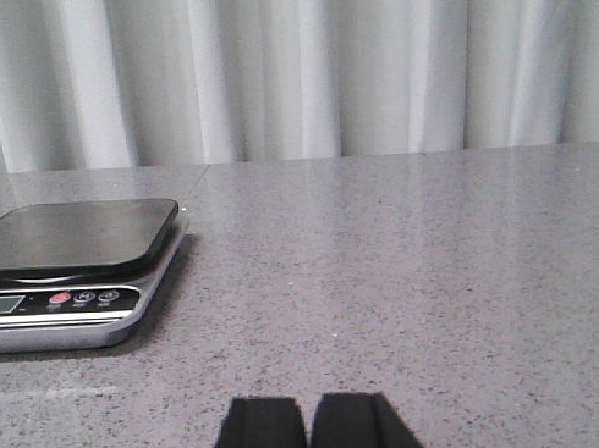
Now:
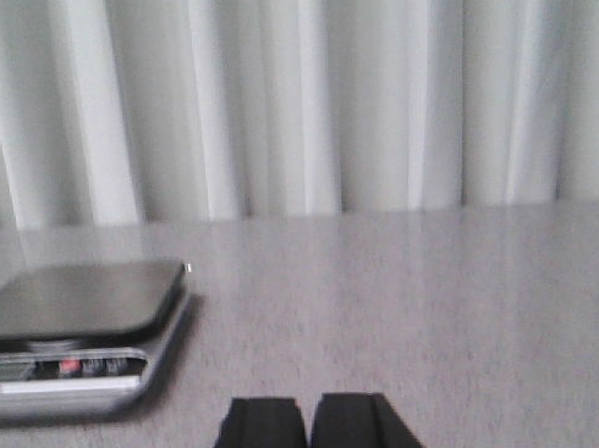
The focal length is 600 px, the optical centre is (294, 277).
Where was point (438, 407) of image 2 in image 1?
[436, 338]
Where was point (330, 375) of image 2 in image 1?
[328, 310]
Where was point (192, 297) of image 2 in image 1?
[186, 235]
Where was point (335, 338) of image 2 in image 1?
[332, 275]
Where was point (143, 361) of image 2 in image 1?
[136, 295]
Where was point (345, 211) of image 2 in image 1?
[344, 156]
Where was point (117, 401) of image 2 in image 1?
[110, 333]
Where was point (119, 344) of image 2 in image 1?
[110, 280]
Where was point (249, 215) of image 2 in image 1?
[246, 160]
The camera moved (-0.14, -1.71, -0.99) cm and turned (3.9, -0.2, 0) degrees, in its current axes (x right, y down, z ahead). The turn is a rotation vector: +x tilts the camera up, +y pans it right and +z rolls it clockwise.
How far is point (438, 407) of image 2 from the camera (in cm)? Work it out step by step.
In image 1: (436, 338)
Lens distortion: small
Corrected for the turn = (436, 338) rotated by (-3.9, 0.2, 0) degrees = (440, 380)
Parallax in y = 380 - 407 = -27 px
Pixels from centre = 380 - 277 = 103 px
Depth = (focal length * move down - pixels from centre * move ahead) / parallax = (600 * (-1.71) - 103 * (-0.99)) / (-27) = (-1026 - (-101.97)) / (-27) = -924.03 / (-27) = 34.2 cm
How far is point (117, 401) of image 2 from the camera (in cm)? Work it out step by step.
In image 1: (110, 333)
Lens distortion: small
Corrected for the turn = (110, 333) rotated by (-3.9, 0.2, 0) degrees = (111, 374)
Parallax in y = 374 - 401 = -27 px
Pixels from centre = 374 - 277 = 97 px
Depth = (focal length * move down - pixels from centre * move ahead) / parallax = (600 * (-1.71) - 97 * (-0.99)) / (-27) = (-1026 - (-96.03)) / (-27) = -929.97 / (-27) = 34.4 cm
